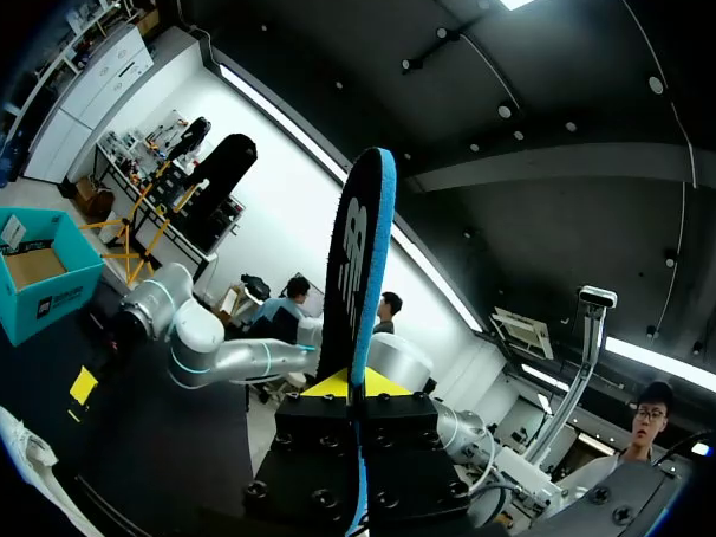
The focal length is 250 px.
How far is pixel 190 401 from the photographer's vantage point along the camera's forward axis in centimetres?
55.2

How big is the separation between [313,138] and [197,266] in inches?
83.98

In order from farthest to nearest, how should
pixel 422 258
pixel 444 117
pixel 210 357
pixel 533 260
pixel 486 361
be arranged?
pixel 486 361
pixel 422 258
pixel 533 260
pixel 444 117
pixel 210 357

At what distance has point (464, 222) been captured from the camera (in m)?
3.483

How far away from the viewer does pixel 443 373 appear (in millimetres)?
4314

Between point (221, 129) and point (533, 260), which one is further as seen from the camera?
point (533, 260)

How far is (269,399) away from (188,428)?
2.147 meters

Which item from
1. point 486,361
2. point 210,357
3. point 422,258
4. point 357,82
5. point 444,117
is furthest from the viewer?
point 486,361

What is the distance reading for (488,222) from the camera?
3065 mm

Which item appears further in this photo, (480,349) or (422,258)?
(480,349)

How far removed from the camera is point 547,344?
267.9cm

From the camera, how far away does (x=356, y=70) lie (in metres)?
2.288

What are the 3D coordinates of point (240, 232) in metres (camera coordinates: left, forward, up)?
(1.461, 2.846, 0.453)

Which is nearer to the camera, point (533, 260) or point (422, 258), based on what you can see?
point (533, 260)

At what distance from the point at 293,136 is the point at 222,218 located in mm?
1470

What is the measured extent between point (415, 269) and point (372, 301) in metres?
3.906

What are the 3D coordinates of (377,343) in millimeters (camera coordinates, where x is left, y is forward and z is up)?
(-30, 376, -117)

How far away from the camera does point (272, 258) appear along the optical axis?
305.4 cm

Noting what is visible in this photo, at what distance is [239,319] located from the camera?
2.323 meters

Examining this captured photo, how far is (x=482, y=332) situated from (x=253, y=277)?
4111 mm

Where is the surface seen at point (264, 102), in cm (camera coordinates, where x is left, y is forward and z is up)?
(117.3, 245.8, 208.0)

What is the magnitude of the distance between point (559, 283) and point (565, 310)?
0.500 m

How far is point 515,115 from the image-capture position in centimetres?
148.2
